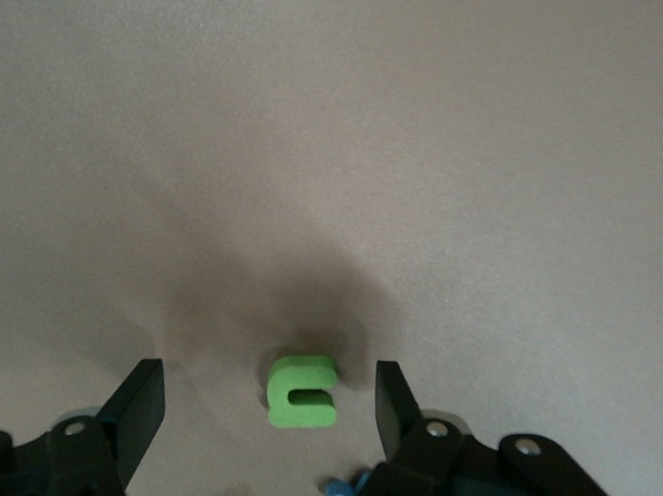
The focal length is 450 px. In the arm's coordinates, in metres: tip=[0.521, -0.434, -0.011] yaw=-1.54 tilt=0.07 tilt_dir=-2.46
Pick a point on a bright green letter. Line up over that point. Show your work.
Bright green letter: at (303, 390)
Going straight down, the gripper lands at: (269, 393)
Error right in the picture: about 0.012 m
Error up in the picture: about 0.003 m
Picture right, in the arm's axes = (cos(yaw), sin(yaw)) = (cos(-1.54), sin(-1.54)) = (0.031, -1.000)
Picture up, in the arm's axes = (-sin(yaw), cos(yaw)) = (1.000, 0.031)
Move = error right * picture right + error up * picture up = 0.012 * (0.031, -1.000) + 0.003 * (1.000, 0.031) = (0.003, -0.012) m
New position = tip + move = (0.521, -0.434) + (0.003, -0.012) = (0.524, -0.446) m
Length of the move = sqrt(0.003^2 + (-0.012)^2) = 0.012 m
Already lined up (within 0.02 m)? 0.012 < 0.02, so yes
